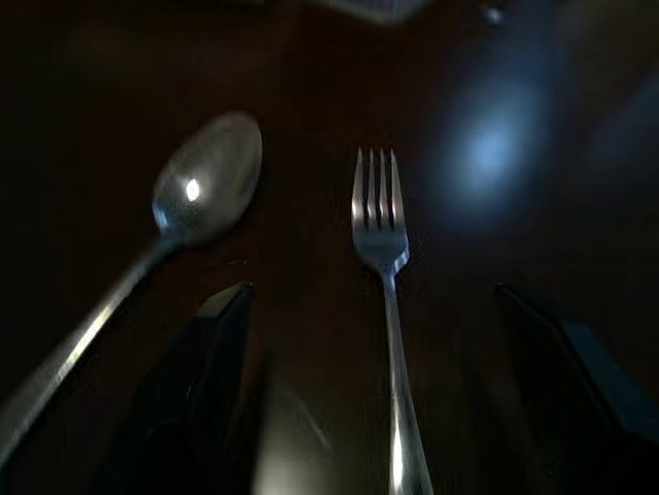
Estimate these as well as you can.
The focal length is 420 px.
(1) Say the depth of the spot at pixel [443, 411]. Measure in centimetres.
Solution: Around 12.9 centimetres
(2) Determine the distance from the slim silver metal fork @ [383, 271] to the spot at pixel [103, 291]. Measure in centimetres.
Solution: Around 10.3 centimetres
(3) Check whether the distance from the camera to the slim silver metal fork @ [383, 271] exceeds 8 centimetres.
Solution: Yep
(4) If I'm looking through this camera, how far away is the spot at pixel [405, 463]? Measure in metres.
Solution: Around 0.119 metres
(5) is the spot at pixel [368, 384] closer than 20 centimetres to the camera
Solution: Yep
